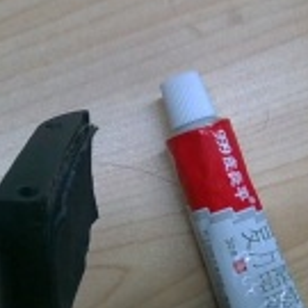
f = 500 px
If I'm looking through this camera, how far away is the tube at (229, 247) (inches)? Roughly 5.8 in.
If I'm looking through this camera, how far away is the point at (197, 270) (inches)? Roughly 6.4 in.
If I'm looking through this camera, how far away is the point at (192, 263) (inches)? Roughly 6.4 in.
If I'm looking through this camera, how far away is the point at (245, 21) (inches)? Roughly 7.1 in.
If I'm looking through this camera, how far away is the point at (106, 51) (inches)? Roughly 6.8 in.
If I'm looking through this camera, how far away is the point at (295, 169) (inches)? Roughly 6.8 in.
